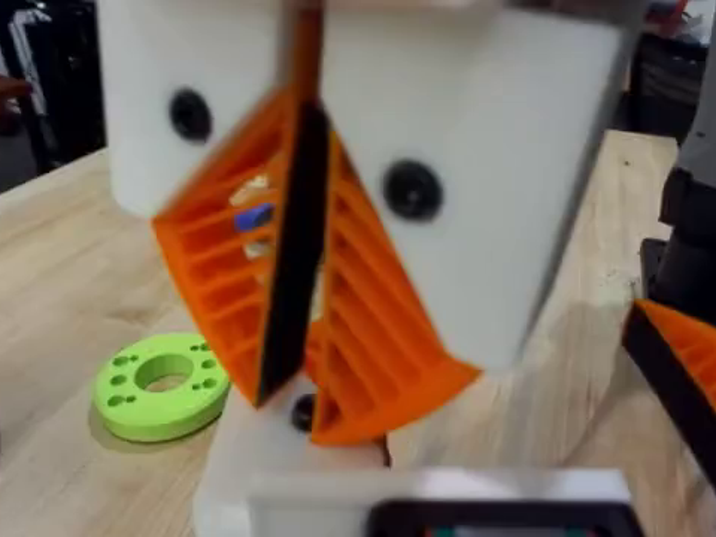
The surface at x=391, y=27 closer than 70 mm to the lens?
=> nope
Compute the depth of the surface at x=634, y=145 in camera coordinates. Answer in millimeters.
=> 814 mm
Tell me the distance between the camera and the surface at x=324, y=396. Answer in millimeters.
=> 145 mm
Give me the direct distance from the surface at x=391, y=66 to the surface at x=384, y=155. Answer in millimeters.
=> 15 mm
